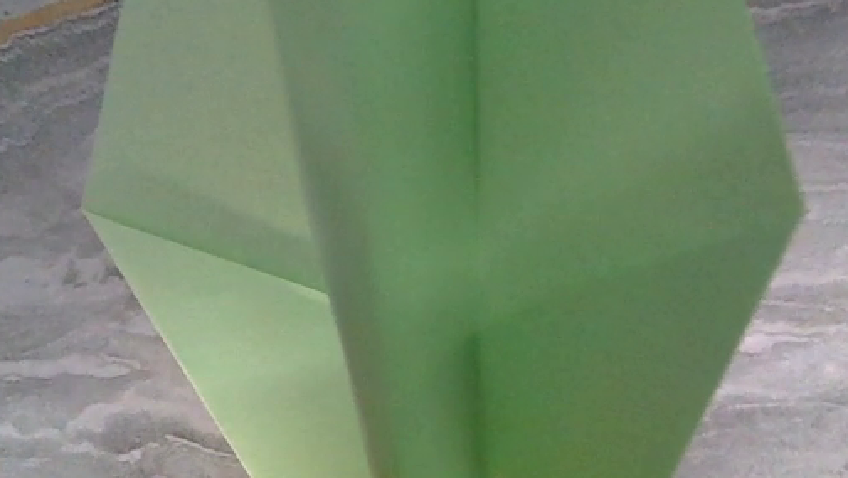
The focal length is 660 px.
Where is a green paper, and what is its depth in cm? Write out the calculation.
Position in the image: (443, 199)
Endpoints: (93, 220), (796, 220)
Apparent size = 796 - 93 = 703 px
Real size ≈ 9.9 cm
Distance from the camera = focal length * real size / apparent size = 660 * 9.9 / 703 = 9.3 cm
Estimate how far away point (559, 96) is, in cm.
8.6
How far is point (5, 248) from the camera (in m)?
0.092
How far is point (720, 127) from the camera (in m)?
0.088
